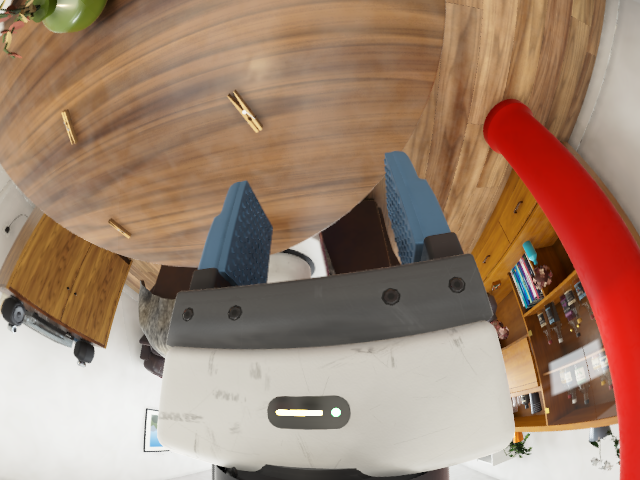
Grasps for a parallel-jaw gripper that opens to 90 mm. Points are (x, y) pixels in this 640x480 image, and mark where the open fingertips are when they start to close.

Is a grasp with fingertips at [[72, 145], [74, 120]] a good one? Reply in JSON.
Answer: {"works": false, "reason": "slips"}

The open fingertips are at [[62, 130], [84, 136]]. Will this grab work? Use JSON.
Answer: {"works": true}

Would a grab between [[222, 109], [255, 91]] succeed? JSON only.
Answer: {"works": true}

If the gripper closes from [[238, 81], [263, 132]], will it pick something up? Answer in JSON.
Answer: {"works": false, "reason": "slips"}

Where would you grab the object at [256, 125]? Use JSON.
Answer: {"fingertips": [[235, 116], [256, 104]]}

